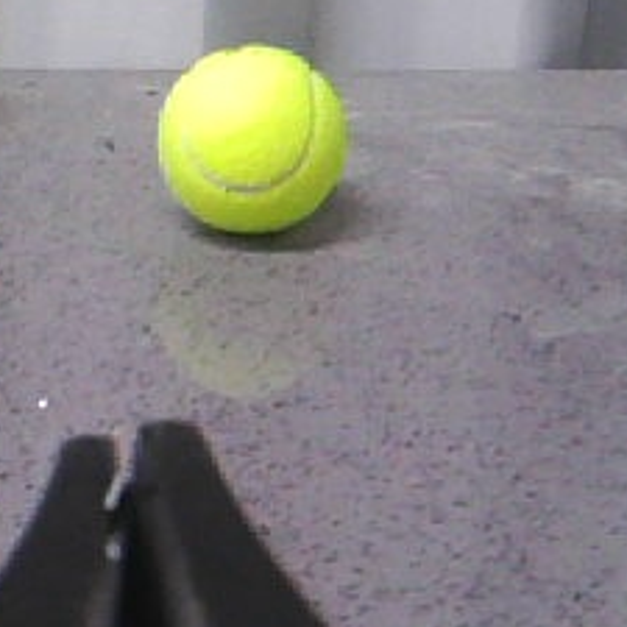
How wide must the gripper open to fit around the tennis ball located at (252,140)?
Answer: 6 centimetres
